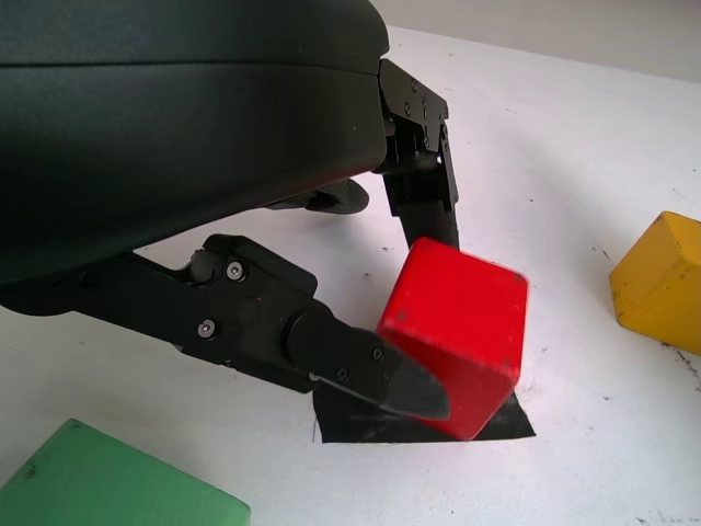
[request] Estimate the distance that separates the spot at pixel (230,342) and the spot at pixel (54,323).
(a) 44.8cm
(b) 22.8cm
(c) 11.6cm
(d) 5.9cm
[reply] c
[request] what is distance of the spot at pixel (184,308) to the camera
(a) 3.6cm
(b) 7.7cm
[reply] b
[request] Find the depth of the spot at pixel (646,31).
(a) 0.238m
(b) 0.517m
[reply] b
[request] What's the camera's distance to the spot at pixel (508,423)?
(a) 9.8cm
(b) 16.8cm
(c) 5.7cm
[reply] b
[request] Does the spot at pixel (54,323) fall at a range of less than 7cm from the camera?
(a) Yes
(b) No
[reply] b
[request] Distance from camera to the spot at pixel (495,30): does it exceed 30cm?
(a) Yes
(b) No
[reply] a
